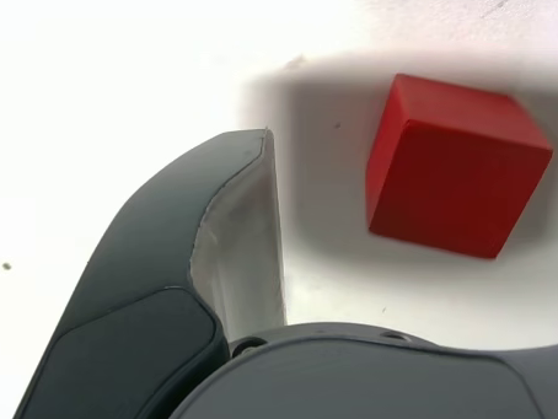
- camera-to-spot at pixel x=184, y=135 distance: 18.3cm
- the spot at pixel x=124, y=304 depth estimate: 7.5cm
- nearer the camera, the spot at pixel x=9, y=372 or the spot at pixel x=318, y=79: The spot at pixel x=318, y=79
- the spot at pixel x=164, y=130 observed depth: 18.4cm
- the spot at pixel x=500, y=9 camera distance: 14.3cm
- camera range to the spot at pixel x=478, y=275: 20.0cm
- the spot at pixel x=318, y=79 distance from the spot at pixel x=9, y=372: 26.2cm
